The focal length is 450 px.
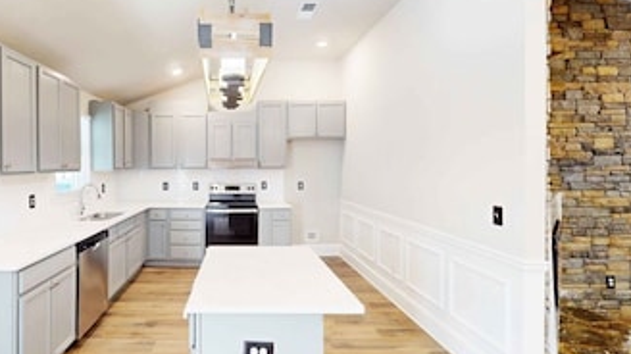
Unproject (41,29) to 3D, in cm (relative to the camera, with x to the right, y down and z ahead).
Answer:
(-202, -108, 292)

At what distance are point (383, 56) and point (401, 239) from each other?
188 cm

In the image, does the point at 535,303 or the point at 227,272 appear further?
the point at 535,303

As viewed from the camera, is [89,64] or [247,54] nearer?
[247,54]

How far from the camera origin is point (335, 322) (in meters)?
4.04

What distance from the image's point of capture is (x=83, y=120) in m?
4.92

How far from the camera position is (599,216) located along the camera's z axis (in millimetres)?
4382

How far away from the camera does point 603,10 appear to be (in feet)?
14.2

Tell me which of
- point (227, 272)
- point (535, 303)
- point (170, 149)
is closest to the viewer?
point (227, 272)

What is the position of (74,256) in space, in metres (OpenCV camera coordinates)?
(-1.80, 0.59, 3.04)

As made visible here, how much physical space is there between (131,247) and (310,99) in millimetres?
3179

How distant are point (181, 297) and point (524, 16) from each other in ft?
12.4

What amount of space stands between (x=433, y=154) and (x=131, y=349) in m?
2.77

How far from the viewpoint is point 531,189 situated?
2.70 m

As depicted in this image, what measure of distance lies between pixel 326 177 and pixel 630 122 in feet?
11.1

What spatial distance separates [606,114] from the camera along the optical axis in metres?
4.38

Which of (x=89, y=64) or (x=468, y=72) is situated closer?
(x=468, y=72)

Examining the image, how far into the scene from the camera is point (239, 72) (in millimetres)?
1897

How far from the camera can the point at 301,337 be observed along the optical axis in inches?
69.2

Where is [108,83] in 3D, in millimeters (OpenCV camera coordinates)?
(-2429, -1085, 4789)

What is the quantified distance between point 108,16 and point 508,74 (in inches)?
109

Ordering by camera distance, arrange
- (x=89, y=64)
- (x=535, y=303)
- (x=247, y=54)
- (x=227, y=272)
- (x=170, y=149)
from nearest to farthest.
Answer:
(x=247, y=54) → (x=227, y=272) → (x=535, y=303) → (x=89, y=64) → (x=170, y=149)

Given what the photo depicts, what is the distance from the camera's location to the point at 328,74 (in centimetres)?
646
